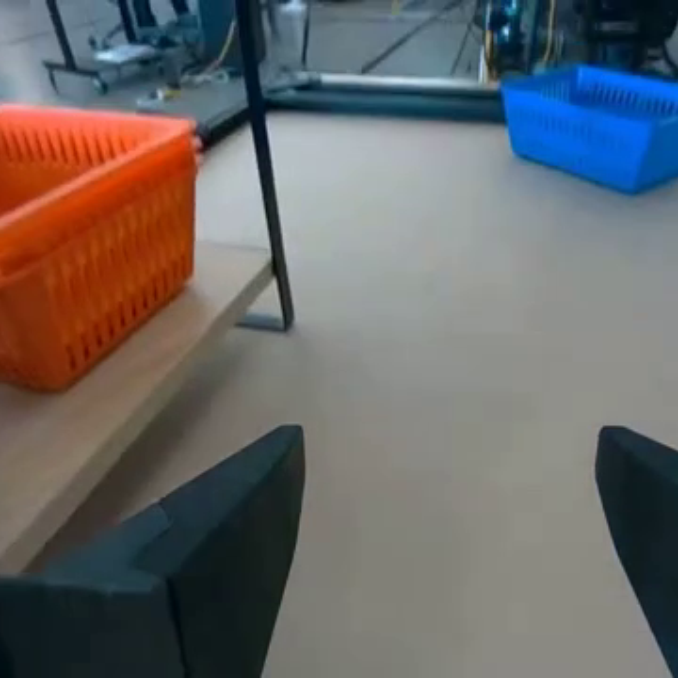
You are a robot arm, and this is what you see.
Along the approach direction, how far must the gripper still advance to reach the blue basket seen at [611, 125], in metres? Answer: 0.394 m.
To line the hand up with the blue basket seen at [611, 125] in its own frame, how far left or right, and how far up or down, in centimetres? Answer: It's 15.1 cm right and 5.5 cm up.
